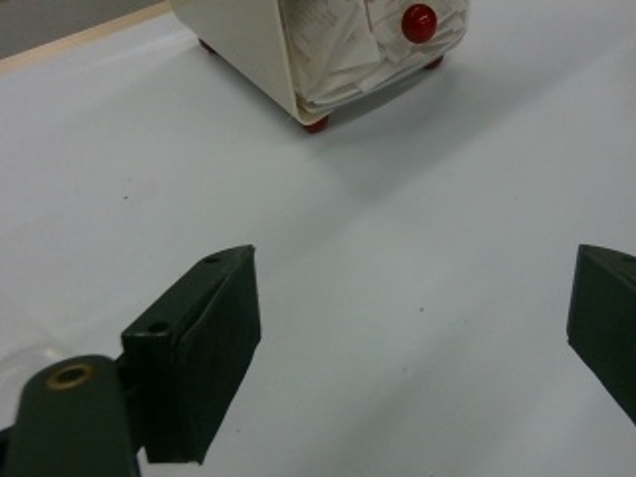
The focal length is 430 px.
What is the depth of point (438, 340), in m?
0.169
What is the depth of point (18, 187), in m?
0.230
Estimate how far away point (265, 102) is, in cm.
26.8
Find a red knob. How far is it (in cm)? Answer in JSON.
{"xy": [418, 24], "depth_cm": 20.4}
